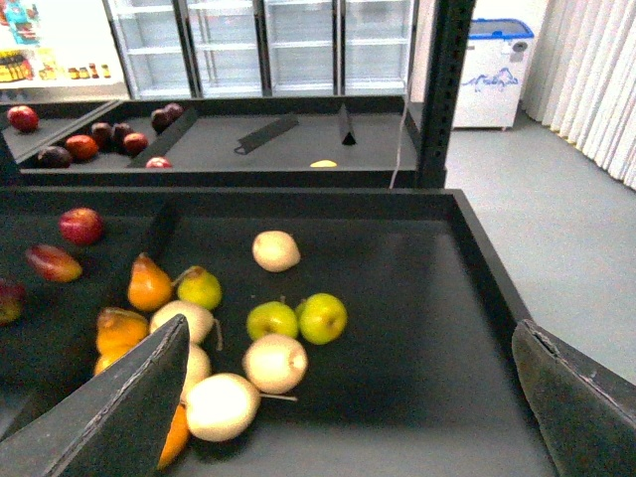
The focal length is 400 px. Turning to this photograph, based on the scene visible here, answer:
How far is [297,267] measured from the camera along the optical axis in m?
0.794

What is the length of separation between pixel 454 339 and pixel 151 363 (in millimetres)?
619

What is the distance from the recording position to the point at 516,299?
2.065ft

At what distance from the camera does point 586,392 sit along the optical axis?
0.247 ft

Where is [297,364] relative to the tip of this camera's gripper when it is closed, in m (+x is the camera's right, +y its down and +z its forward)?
(-0.036, 0.140, 0.431)

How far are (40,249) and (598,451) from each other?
90.6cm

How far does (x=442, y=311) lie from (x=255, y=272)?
0.358 meters

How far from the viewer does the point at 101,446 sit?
6.6cm

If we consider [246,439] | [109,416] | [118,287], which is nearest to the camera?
[109,416]

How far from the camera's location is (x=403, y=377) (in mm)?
574

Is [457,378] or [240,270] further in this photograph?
[240,270]

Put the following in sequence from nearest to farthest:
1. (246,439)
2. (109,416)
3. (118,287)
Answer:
(109,416) → (246,439) → (118,287)

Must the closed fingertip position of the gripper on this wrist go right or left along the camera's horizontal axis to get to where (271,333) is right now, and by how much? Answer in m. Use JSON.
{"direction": "left", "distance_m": 0.076}

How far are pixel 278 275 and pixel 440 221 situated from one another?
42.0 centimetres

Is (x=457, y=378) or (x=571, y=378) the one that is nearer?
(x=571, y=378)

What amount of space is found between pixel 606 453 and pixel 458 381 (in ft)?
1.766

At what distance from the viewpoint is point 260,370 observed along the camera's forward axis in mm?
520

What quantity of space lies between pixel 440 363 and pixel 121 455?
58.3 cm

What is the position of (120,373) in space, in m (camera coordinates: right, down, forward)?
(-0.038, 0.025, 0.076)

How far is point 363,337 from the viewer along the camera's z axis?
63.7cm

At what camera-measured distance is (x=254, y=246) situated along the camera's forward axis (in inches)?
30.45

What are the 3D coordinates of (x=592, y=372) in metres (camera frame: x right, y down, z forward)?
(0.054, 0.026, 0.078)

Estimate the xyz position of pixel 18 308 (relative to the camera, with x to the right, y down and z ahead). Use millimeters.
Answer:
(-507, 111, 662)

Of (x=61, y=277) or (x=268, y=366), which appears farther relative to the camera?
(x=61, y=277)

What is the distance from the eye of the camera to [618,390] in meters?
0.073

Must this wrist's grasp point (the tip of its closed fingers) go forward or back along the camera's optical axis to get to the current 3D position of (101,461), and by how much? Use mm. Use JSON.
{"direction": "back", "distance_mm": 34}

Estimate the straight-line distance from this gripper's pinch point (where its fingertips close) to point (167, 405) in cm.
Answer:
4.6
